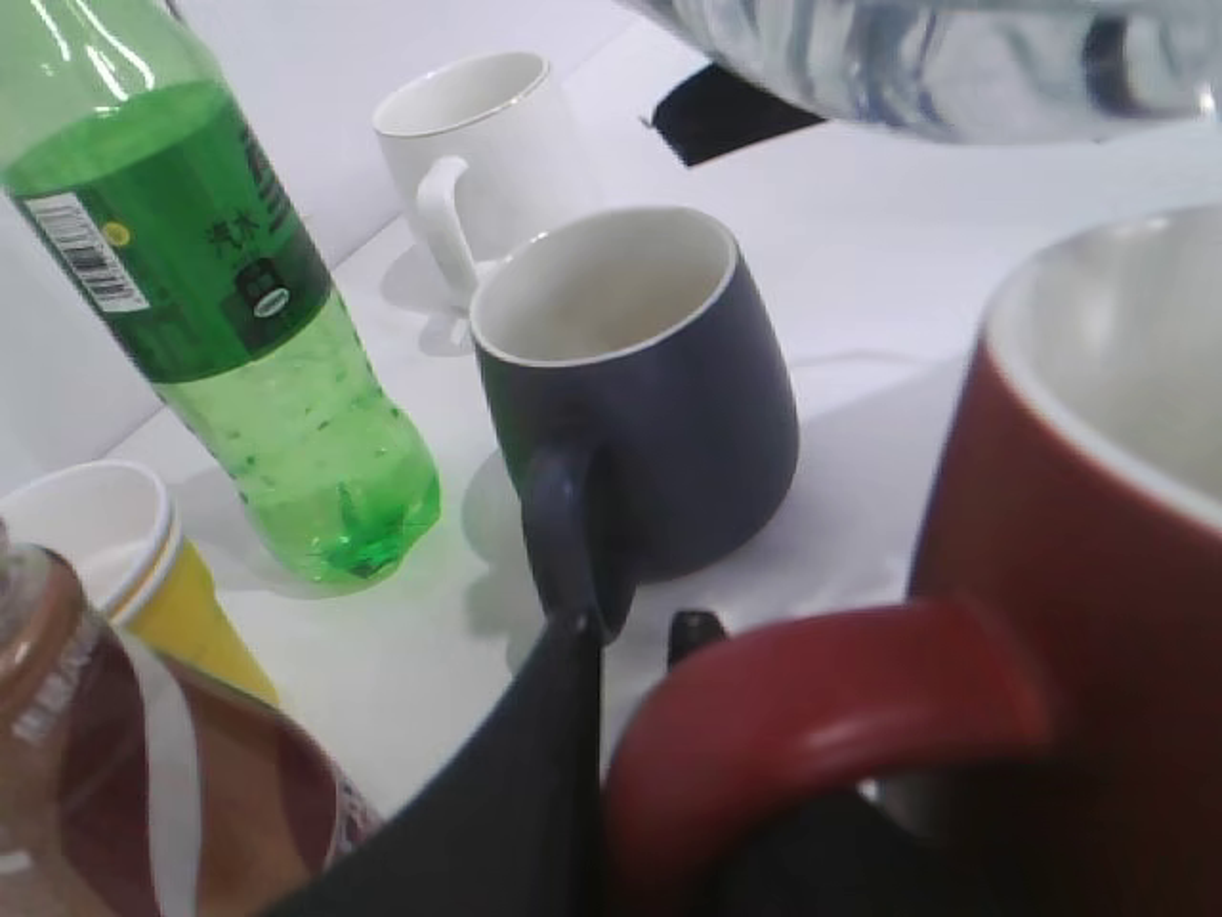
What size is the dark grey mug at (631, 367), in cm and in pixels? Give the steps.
Actual span ≈ 11.2 cm
Edge pixels: (591, 217), (687, 571)
Apparent span = √((687 - 591)² + (571 - 217)²) = 367 px
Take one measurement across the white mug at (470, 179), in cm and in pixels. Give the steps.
Actual span ≈ 8.2 cm
Edge pixels: (404, 208), (576, 135)
Apparent span = √((576 - 404)² + (208 - 135)²) = 187 px
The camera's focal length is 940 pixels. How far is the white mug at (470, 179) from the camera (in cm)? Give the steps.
Distance from the camera = focal length · actual span / apparent span = 940 · 8.2 / 187 = 41.2 cm
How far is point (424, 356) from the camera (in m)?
0.418
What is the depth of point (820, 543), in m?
0.278
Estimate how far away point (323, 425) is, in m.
0.285
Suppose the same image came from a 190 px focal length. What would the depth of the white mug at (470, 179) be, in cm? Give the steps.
Distance from the camera = focal length · actual span / apparent span = 190 · 8.2 / 187 = 8.3 cm
